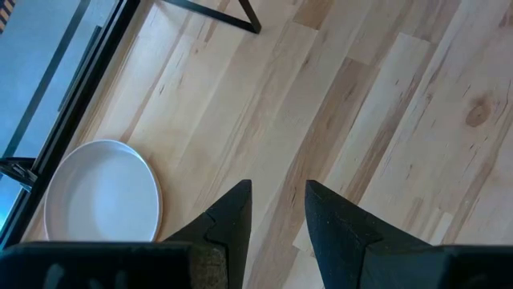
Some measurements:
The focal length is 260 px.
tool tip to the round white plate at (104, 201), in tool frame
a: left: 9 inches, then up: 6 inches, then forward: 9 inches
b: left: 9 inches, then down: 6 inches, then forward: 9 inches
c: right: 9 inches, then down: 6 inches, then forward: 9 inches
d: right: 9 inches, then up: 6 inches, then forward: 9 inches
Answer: b
